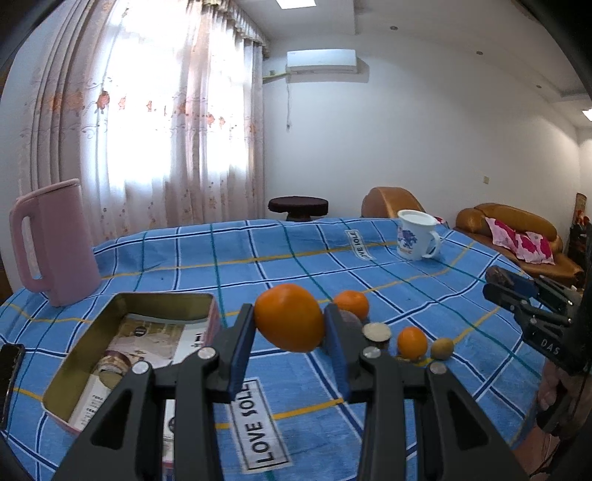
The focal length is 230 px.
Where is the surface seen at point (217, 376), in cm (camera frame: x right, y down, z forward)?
(-2.6, 4.4, 6.9)

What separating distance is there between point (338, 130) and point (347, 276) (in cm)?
239.9

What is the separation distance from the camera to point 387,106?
2.013 meters

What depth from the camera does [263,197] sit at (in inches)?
102.16

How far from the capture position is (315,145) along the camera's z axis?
2.389 meters

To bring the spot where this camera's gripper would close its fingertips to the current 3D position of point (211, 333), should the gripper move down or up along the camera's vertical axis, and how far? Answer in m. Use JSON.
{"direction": "down", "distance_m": 0.043}

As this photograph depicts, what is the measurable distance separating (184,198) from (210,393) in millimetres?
1483

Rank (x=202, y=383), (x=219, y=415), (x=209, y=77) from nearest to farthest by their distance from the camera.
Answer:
1. (x=202, y=383)
2. (x=219, y=415)
3. (x=209, y=77)

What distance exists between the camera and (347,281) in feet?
1.235

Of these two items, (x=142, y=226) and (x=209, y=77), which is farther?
(x=209, y=77)

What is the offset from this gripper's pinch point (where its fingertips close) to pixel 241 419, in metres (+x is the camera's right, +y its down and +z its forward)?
(-0.040, 0.104, 0.018)

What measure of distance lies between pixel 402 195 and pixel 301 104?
169.2 centimetres

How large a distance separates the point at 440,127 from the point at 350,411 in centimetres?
295.7

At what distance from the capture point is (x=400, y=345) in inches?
8.21

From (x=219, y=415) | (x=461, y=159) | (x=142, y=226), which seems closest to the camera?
(x=219, y=415)

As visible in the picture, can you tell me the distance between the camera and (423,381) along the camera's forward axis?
2.43 inches

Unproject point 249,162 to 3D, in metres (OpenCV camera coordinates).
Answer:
(-0.421, -0.943, 2.202)

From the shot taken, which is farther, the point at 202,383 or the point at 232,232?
the point at 232,232

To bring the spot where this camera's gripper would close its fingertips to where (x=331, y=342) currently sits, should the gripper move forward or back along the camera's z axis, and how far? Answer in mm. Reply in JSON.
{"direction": "back", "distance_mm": 35}

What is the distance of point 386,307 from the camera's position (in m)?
0.301

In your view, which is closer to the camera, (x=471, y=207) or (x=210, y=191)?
(x=210, y=191)

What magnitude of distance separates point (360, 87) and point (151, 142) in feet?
7.453

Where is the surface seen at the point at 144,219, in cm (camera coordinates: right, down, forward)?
(-82.6, -19.1, 109.2)

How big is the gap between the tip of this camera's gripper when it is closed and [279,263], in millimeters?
305

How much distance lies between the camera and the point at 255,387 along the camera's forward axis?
184mm

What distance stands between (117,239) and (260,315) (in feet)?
1.624

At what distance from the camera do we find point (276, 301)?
10.8cm
